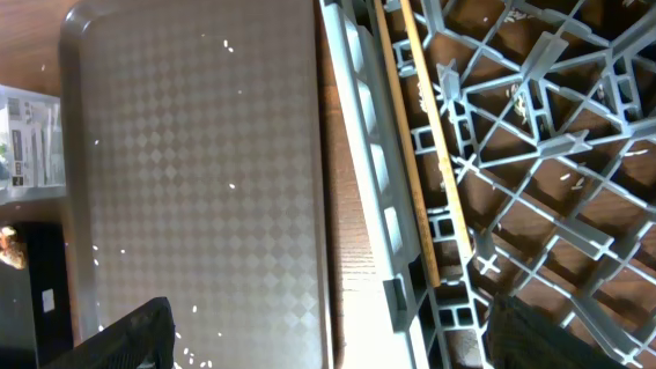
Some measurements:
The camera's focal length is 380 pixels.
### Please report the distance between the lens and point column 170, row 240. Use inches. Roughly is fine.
15 in

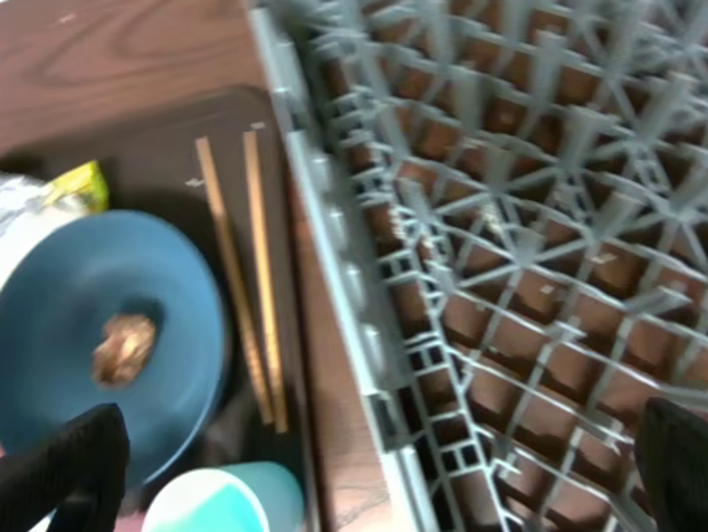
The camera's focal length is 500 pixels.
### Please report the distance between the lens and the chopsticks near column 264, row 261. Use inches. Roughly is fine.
16 in

